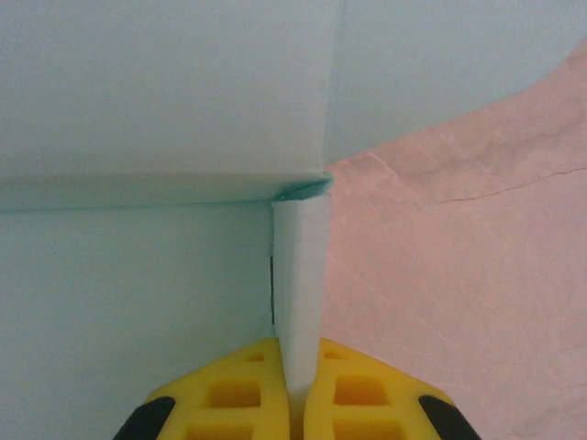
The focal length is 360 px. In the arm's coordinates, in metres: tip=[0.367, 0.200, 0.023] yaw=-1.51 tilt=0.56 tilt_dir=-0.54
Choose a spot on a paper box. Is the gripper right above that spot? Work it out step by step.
Paper box: pixel (298, 275)
Where the gripper would land: (281, 342)
Offset right in the picture: about -0.007 m (as if seen from straight overhead; perspective puts the point's pixel right of the landing spot)
Offset up in the picture: about 0.026 m
Picture right, in the arm's axes = (cos(yaw), sin(yaw)) = (cos(-1.51), sin(-1.51)) = (0.061, -0.998)
Picture up, in the arm's axes = (-sin(yaw), cos(yaw)) = (0.998, 0.061)
Move = offset right * picture right + offset up * picture up = -0.007 * (0.061, -0.998) + 0.026 * (0.998, 0.061) = (0.026, 0.009) m
Target = tip + move = (0.367, 0.200) + (0.026, 0.009) = (0.393, 0.209) m
Length of the move = sqrt(0.026^2 + 0.009^2) = 0.028 m
Lined up (within 0.02 m)? 0.028 >= 0.02, so no
